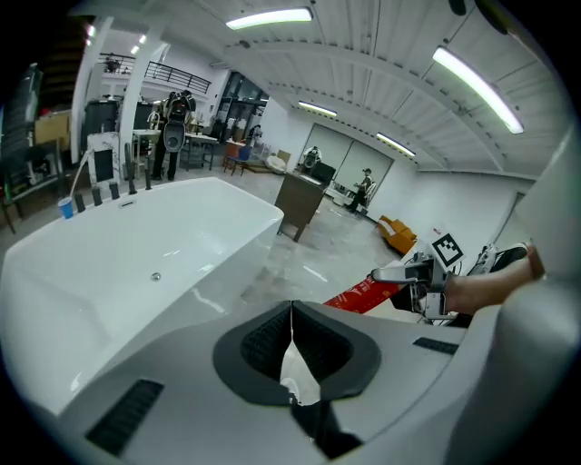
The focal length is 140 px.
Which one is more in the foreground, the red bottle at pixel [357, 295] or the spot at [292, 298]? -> The red bottle at pixel [357, 295].
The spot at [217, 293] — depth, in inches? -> 20.4 in.
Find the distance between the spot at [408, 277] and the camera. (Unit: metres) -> 0.189 m.
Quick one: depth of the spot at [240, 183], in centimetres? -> 282.5 cm.
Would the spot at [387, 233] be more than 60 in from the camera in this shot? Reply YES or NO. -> YES.
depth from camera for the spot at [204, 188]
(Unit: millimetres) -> 856 mm.
